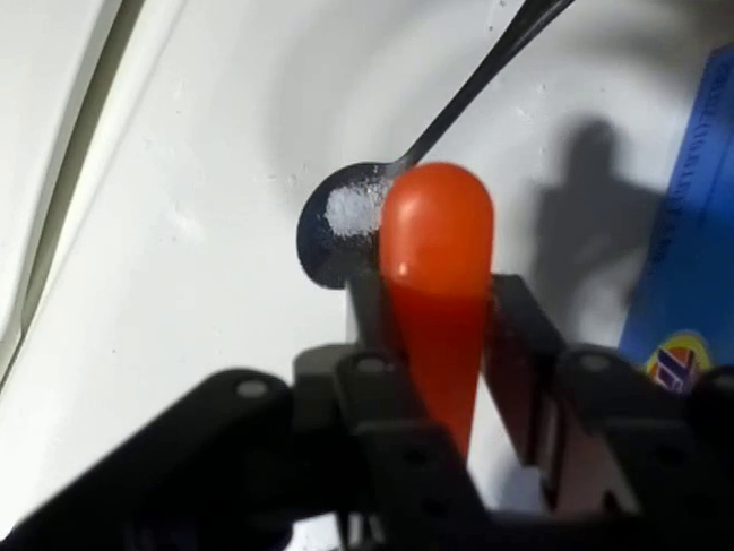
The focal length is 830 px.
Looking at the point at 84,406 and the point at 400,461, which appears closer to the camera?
the point at 400,461

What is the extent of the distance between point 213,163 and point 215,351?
0.070 metres

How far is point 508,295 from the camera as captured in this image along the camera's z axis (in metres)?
0.161

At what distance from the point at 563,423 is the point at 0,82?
281 millimetres

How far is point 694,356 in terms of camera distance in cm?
28.2

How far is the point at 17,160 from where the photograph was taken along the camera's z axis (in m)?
0.311

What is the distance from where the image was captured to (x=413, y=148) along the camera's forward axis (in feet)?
1.049

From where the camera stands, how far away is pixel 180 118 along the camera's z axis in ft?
0.995

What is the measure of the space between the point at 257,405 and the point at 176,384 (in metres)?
0.198

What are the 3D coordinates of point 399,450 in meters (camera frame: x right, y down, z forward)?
(0.004, 0.021, 0.101)

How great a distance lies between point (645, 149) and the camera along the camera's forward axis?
0.338m

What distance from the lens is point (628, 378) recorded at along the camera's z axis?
13.0cm

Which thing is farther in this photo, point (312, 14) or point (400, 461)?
point (312, 14)

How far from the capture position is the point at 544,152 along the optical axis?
33.0 centimetres

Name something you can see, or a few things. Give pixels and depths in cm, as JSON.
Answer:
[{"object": "metal spoon", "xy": [515, 36], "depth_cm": 32.8}]

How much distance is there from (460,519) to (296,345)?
0.738 feet

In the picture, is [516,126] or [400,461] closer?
[400,461]

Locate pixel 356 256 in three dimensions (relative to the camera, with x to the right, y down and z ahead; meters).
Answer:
(-0.004, -0.007, 0.312)
